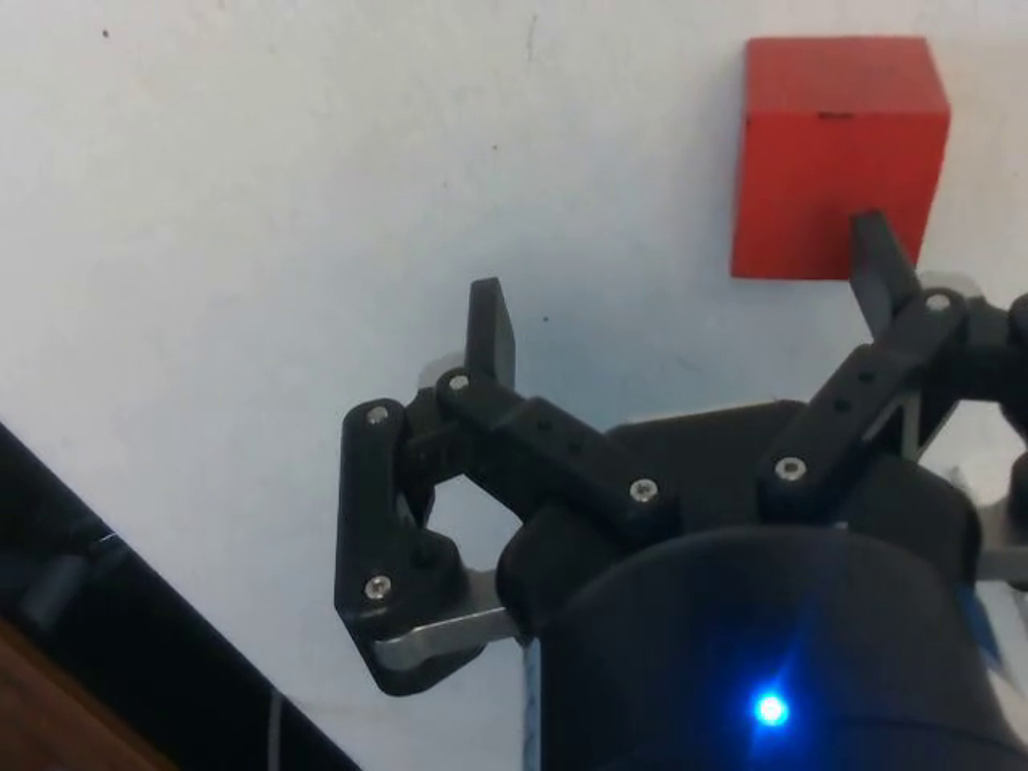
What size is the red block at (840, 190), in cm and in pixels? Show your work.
True size ≈ 6.7 cm
Edges: (839, 280), (843, 37)
Apparent size = sqrt((843 - 839)^2 + (280 - 37)^2) = 243 px
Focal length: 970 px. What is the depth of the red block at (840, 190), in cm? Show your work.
Depth = focal length * true size / apparent size = 970 * 6.7 / 243 = 26.7 cm
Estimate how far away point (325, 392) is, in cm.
39.6
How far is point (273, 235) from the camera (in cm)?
35.0
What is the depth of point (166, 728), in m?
0.715
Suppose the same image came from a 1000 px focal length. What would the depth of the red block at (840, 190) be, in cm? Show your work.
Depth = focal length * true size / apparent size = 1000 * 6.7 / 243 = 27.6 cm
